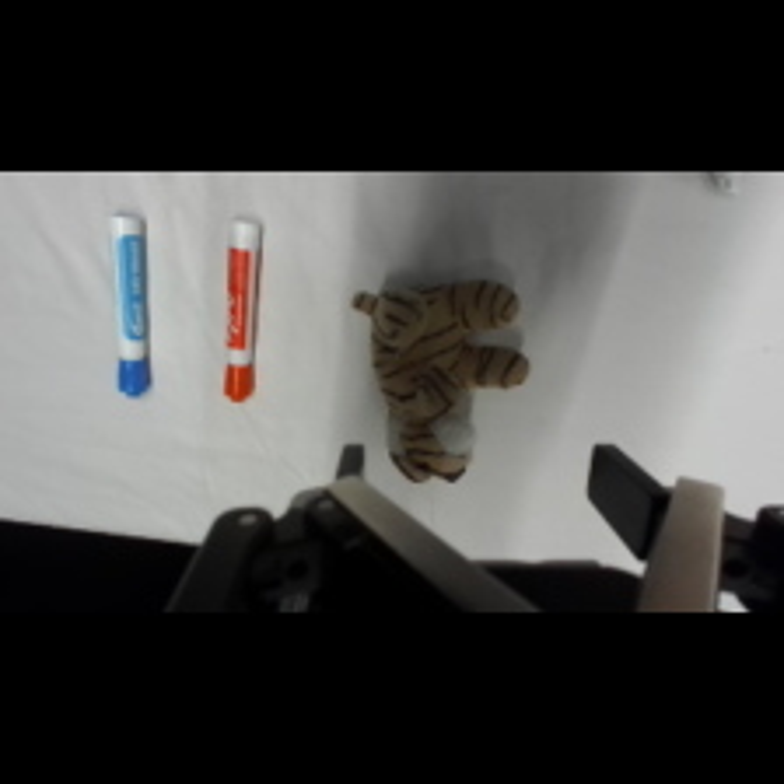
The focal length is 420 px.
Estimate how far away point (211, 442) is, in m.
0.328
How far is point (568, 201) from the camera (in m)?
0.260
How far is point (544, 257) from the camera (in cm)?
27.2
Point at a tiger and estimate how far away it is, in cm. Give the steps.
Location: (439, 376)
Edge pixels: (433, 288), (464, 471)
Apparent size = √((464 - 433)² + (471 - 288)²) = 186 px
Actual size ≈ 12.0 cm
Depth = focal length × actual size / apparent size = 420 × 12.0 / 186 = 27.1 cm
